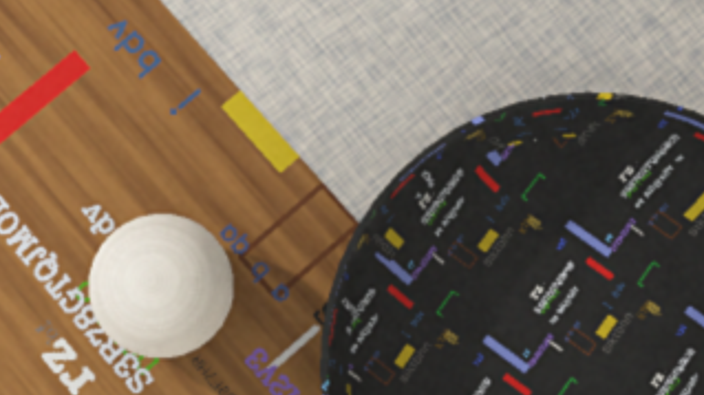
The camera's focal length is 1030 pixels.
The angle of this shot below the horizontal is 81°.
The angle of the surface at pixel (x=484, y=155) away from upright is 39°.
